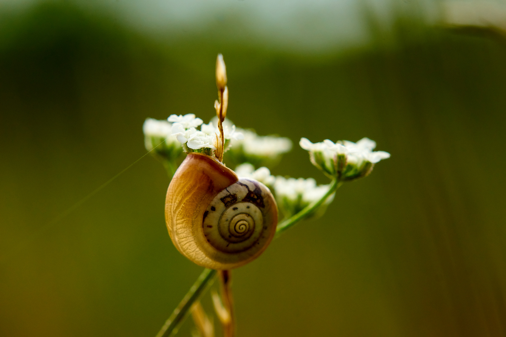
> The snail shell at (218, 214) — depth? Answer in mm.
38mm.
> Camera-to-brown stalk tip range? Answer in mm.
34mm.
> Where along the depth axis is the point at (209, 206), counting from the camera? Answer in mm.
38mm.
